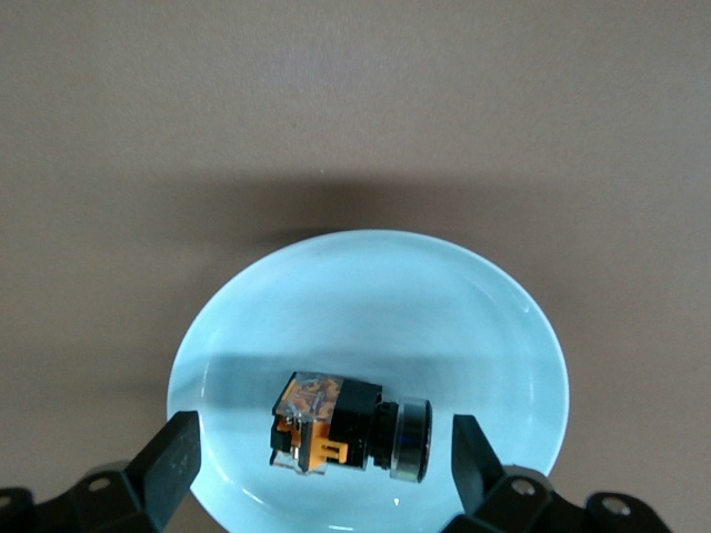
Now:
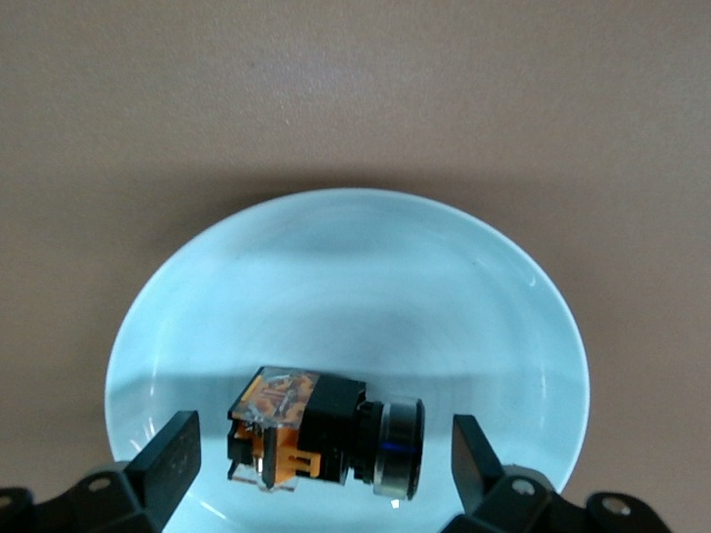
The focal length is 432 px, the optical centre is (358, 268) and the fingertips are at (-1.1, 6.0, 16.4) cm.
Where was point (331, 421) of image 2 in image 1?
[356, 418]
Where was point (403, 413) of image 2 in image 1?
[415, 412]
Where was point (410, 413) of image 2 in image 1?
[420, 412]
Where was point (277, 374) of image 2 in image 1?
[308, 378]
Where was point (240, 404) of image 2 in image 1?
[281, 403]
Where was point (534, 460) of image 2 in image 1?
[525, 450]
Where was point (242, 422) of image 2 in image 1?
[283, 417]
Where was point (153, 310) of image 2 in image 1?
[210, 321]
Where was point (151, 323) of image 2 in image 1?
[207, 333]
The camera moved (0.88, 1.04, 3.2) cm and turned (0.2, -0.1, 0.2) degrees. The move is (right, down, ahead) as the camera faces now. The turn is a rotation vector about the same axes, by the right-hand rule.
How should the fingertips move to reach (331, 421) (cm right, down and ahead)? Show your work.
In image 1: (356, 418)
Lens distortion: small
Without the rotation = (356, 418) rotated by (-0.2, 0.1, -0.2) degrees = (357, 420)
Disparity in x = 357 - 331 = 26 px
Pixels from centre = 357 - 358 = -1 px
Depth = (focal length · move right - pixels from centre · move ahead) / disparity = (432 · 0.88 - (-1) · 3.2) / 26 = (380.16 - (-3.2)) / 26 = 383.36 / 26 = 14.7 cm
Right of the camera = (x - centre x) · depth / focal length = (331 - 358) · 14.7 / 432 = -0.9 cm
Down from the camera = (y - centre y) · depth / focal length = (421 - 268) · 14.7 / 432 = 5.2 cm
Offset = (right, down, depth) - fingertips = (-0.9, 5.2, 14.7) - (-1.1, 6.0, 16.4) = (0.2, -0.8, -1.7) cm
Between the fingers? yes
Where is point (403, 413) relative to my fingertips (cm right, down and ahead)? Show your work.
In image 1: (415, 412)
Lens distortion: small
Without the rotation = (415, 412) rotated by (-0.2, 0.1, -0.2) degrees = (416, 414)
Disparity in x = 416 - 403 = 13 px
Pixels from centre = 416 - 358 = 58 px
Depth = (focal length · move right - pixels from centre · move ahead) / disparity = (432 · 0.88 - 58 · 3.2) / 13 = (380.16 - 185.6) / 13 = 194.56 / 13 = 15.0 cm
Right of the camera = (x - centre x) · depth / focal length = (403 - 358) · 15.0 / 432 = 1.6 cm
Down from the camera = (y - centre y) · depth / focal length = (413 - 268) · 15.0 / 432 = 5.0 cm
Offset = (right, down, depth) - fingertips = (1.6, 5.0, 15.0) - (-1.1, 6.0, 16.4) = (2.7, -1.0, -1.4) cm
Between the fingers? maybe
